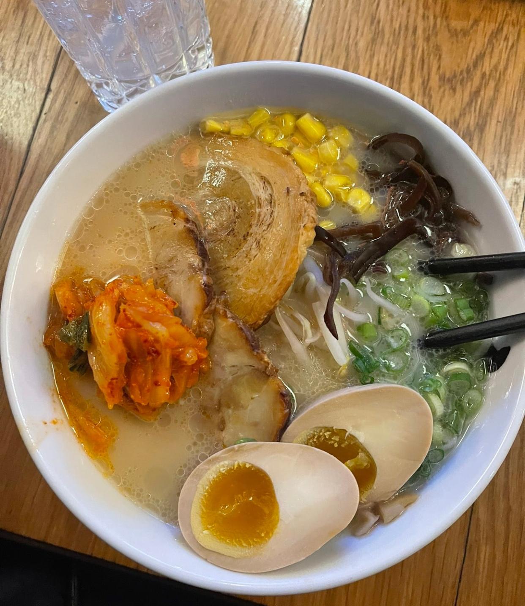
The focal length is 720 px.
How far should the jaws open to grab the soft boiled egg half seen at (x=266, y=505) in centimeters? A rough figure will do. 4 centimetres
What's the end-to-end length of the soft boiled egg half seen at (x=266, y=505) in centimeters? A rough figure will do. 6 centimetres
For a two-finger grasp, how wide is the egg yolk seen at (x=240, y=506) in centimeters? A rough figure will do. 3 centimetres
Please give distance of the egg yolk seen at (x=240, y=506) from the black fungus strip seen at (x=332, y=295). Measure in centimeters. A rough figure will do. 7 centimetres
